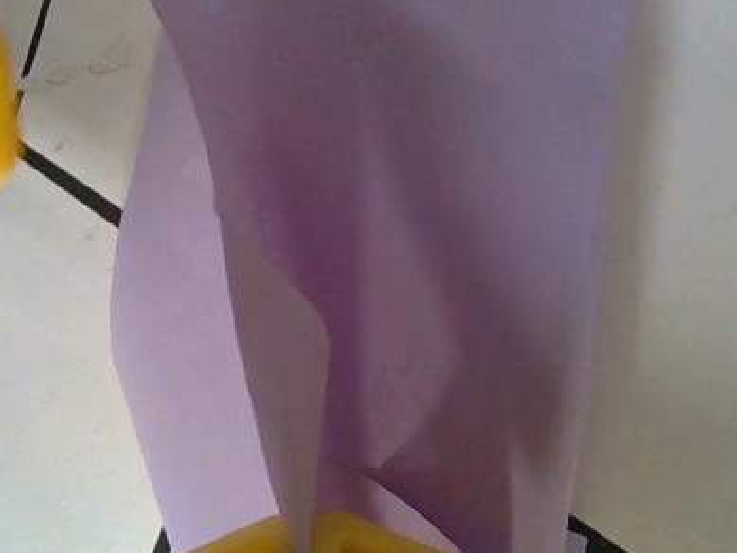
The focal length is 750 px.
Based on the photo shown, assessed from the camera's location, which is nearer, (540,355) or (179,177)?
(540,355)

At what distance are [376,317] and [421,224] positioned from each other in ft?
0.05

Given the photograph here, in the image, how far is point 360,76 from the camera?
0.12m

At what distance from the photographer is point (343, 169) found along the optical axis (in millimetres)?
119

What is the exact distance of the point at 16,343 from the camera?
0.17 metres

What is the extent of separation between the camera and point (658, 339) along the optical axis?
0.09 metres

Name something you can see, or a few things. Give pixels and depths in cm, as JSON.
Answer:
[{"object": "paper", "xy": [421, 196], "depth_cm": 11.0}]

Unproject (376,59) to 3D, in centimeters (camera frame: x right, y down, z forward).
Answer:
(0.1, -3.3, 11.6)

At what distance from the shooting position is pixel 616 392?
0.302 ft

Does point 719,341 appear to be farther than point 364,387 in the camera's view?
No

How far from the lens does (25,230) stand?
172 millimetres

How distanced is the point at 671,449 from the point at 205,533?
0.261ft

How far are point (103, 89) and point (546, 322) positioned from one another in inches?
4.37

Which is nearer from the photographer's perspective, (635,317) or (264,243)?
(635,317)

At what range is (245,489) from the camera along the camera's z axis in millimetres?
125

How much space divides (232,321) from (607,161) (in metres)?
0.07

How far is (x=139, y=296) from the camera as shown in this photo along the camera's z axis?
0.476ft

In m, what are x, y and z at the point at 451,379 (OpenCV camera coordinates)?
(0.011, 0.014, 0.105)
